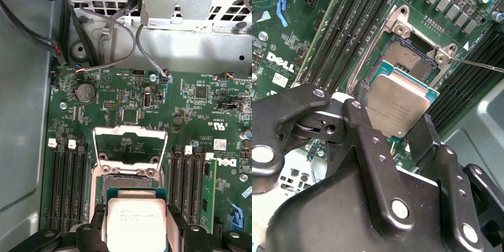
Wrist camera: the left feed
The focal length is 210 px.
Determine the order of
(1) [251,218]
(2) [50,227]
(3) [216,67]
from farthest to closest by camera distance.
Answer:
(3) [216,67], (2) [50,227], (1) [251,218]

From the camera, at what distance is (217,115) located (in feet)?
0.726

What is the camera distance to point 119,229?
0.148 metres

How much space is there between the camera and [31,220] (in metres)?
0.211

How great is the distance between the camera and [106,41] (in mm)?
245

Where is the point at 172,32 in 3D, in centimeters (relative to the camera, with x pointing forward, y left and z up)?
(24.3, -5.3, 10.8)

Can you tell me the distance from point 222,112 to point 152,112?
7.5cm

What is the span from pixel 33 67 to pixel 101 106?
7.6cm

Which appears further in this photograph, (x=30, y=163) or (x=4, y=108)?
(x=30, y=163)

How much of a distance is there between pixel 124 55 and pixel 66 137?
115mm

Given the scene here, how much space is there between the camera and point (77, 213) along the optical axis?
0.216 meters

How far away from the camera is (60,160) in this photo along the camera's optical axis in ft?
0.720

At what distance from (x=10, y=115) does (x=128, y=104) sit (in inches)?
4.49

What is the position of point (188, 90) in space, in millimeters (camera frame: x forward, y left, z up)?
(224, -66, 38)

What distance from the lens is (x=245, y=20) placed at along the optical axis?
23.0 cm

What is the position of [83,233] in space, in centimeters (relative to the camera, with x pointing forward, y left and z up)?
(10.4, 2.2, -5.5)

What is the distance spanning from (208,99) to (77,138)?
14.6 centimetres

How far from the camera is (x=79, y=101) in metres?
0.222

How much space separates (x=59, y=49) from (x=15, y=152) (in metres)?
0.110

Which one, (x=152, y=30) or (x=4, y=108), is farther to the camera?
(x=152, y=30)

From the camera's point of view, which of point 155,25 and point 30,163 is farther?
point 30,163

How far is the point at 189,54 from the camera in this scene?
241 millimetres

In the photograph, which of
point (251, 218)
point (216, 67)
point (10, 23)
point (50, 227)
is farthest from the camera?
point (216, 67)
